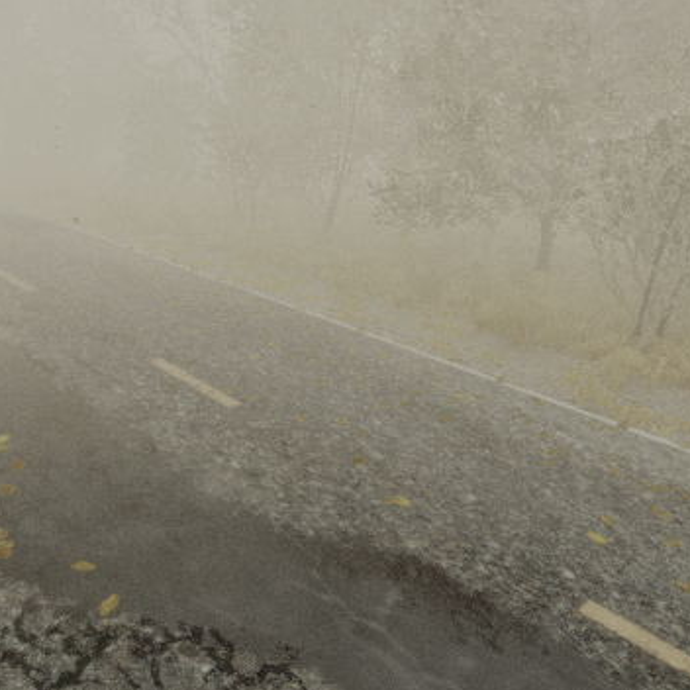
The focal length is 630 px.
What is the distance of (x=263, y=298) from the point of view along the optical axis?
10.9m

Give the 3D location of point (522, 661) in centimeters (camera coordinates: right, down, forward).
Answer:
(96, 175, 368)

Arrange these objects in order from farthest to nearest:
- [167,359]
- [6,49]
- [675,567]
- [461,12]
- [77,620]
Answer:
[6,49] > [461,12] > [167,359] > [675,567] > [77,620]

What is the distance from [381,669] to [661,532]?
2881 mm

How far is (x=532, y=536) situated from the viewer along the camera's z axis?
488 centimetres

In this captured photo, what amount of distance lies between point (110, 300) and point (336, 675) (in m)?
7.27

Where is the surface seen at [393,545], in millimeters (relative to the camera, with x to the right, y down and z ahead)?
(305, 1396, 4489)

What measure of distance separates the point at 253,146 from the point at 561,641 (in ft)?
56.4

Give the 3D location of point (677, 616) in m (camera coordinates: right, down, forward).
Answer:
(2.05, 1.70, 4.27)

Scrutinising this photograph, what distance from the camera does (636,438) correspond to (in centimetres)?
721

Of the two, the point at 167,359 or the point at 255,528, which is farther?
the point at 167,359

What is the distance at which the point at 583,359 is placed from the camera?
10413mm

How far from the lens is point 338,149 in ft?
60.8

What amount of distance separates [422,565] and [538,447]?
2.56m

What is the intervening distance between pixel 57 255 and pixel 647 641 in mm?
11315

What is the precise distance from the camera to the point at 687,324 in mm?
11459

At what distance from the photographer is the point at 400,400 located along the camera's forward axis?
7.08m

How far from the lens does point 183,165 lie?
26.2 metres

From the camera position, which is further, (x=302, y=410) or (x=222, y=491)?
(x=302, y=410)

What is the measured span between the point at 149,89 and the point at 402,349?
62.4 feet

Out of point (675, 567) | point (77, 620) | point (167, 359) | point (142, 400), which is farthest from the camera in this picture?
point (167, 359)

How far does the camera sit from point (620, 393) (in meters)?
8.97

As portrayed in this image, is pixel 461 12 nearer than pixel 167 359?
No
